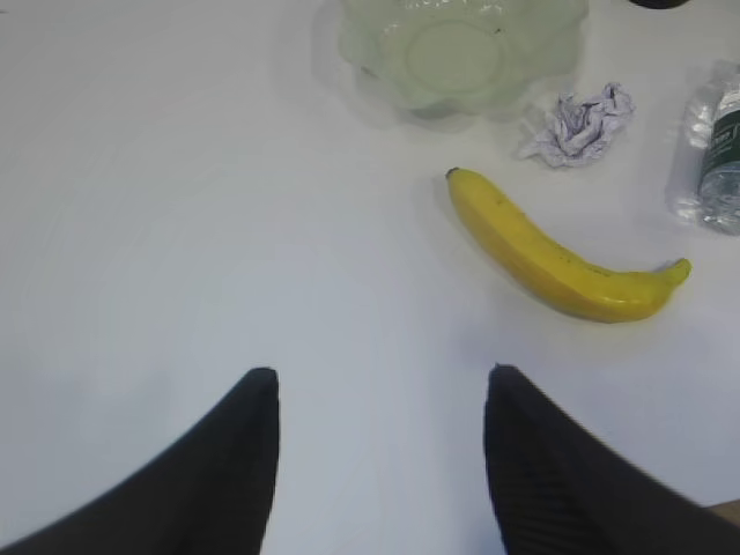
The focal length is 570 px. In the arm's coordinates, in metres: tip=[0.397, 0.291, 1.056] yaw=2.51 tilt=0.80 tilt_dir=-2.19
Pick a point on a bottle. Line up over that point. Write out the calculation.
Bottle: pixel (720, 172)
Spot straight below the gripper: (376, 485)
Offset right in the image: about 0.257 m
Offset up in the image: about 0.221 m
Image right, in the arm's axes = (cos(yaw), sin(yaw)) = (cos(2.51), sin(2.51)) = (-0.807, 0.590)
Image up, in the arm's axes = (-sin(yaw), cos(yaw)) = (-0.590, -0.807)
Move = offset right * image right + offset up * image up = 0.257 * (-0.807, 0.590) + 0.221 * (-0.590, -0.807) = (-0.338, -0.027) m
Goal = tip + move = (0.397, 0.291) + (-0.338, -0.027) = (0.059, 0.264) m
Distance to move = sqrt((-0.338)^2 + (-0.027)^2) = 0.339 m
Already lined up (within 0.02 m)? 0.339 >= 0.02, so no
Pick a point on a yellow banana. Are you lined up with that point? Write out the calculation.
Yellow banana: pixel (584, 289)
Spot straight below the gripper: (376, 485)
Offset right in the image: about 0.145 m
Offset up in the image: about 0.128 m
Image right, in the arm's axes = (cos(yaw), sin(yaw)) = (cos(2.51), sin(2.51)) = (-0.807, 0.590)
Image up, in the arm's axes = (-sin(yaw), cos(yaw)) = (-0.590, -0.807)
Move = offset right * image right + offset up * image up = 0.145 * (-0.807, 0.590) + 0.128 * (-0.590, -0.807) = (-0.193, -0.018) m
Goal = tip + move = (0.397, 0.291) + (-0.193, -0.018) = (0.204, 0.273) m
Distance to move = sqrt((-0.193)^2 + (-0.018)^2) = 0.194 m
Lined up (within 0.02 m)? 0.194 >= 0.02, so no
